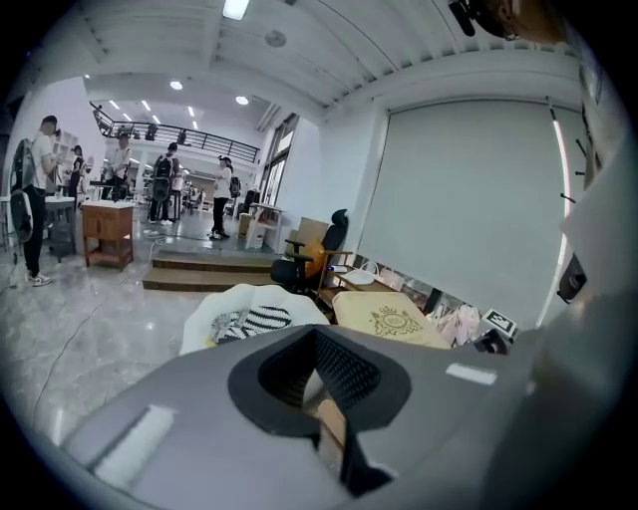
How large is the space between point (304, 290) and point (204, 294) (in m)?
1.083

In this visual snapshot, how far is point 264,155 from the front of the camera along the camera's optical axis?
5.754 meters

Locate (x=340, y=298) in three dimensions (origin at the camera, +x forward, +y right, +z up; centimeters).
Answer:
(27.3, 4.6, -8.8)

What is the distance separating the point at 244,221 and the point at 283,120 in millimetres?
5027

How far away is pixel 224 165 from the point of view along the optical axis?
2.134 metres

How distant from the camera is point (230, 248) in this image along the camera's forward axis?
2183 mm

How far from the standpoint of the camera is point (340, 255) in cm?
153.6

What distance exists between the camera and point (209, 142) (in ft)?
16.037

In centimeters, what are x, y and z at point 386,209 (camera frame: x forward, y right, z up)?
(142.6, 72.0, 43.1)

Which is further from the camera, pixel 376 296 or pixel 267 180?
pixel 267 180

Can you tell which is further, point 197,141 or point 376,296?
point 197,141

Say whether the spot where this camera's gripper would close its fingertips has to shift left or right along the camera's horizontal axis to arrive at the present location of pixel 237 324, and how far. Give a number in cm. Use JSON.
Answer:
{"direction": "left", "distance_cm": 51.0}

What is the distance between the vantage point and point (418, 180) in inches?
45.53

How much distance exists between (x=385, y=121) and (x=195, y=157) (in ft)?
24.079

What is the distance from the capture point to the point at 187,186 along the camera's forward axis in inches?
164.06

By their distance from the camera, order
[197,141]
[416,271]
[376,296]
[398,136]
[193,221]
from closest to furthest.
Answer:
[376,296] < [416,271] < [398,136] < [193,221] < [197,141]

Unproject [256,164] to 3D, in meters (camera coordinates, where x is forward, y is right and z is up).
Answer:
(6.249, -2.782, 4.101)

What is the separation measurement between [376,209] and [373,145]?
2.367 ft

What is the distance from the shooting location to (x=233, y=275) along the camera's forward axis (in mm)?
1772

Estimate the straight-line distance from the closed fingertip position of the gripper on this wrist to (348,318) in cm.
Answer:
14.2

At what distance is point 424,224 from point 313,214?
1.419 meters

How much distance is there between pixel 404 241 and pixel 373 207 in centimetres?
52.0

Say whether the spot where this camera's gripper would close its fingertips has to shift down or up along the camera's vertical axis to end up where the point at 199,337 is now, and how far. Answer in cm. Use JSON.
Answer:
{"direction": "down", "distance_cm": 44.0}

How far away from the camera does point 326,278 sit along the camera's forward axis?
1421 millimetres

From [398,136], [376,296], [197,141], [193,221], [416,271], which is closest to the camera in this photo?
[376,296]

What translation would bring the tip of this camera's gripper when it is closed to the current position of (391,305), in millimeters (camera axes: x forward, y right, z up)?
(142, 131, -46)
